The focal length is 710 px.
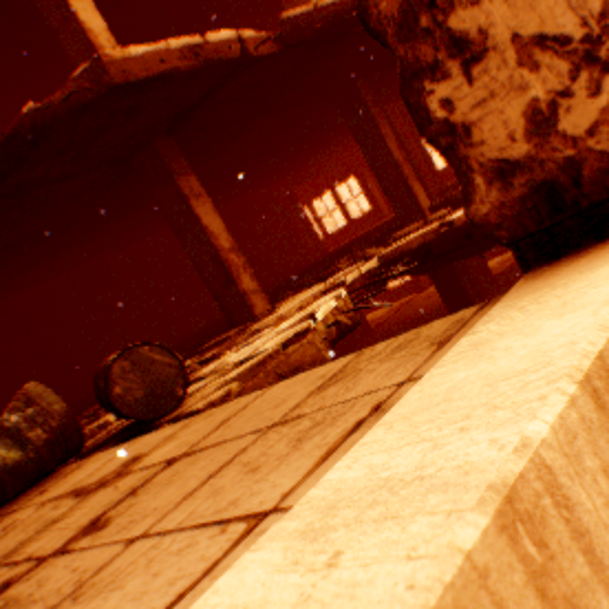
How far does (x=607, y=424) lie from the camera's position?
1025 millimetres

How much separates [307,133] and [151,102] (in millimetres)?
8664

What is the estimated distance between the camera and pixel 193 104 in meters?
9.49

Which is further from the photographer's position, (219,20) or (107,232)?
(219,20)

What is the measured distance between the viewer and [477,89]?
1758 mm

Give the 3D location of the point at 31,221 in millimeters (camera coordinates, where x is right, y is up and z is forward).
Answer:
(-3845, 1125, 10769)

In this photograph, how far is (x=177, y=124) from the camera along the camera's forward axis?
999 cm

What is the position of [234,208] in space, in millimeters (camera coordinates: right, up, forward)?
(-1912, 2699, 21286)

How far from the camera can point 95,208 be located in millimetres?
12134

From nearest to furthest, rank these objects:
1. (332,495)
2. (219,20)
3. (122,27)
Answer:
(332,495), (122,27), (219,20)

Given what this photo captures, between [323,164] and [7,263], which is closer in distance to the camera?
[7,263]

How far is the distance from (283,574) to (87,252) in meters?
15.6

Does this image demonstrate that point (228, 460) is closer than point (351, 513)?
No

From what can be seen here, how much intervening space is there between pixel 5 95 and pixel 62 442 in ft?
38.2

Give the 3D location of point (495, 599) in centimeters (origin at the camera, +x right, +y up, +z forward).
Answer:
(21, -33, 74)

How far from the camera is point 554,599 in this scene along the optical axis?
804 millimetres

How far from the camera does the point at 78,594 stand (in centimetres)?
162

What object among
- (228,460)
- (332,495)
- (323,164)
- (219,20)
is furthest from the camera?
(323,164)

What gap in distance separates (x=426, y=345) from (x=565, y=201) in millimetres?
568

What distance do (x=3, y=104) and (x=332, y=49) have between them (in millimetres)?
7533

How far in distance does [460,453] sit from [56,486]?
129 inches

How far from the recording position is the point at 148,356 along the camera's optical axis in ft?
16.4

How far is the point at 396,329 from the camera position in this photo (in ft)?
70.4
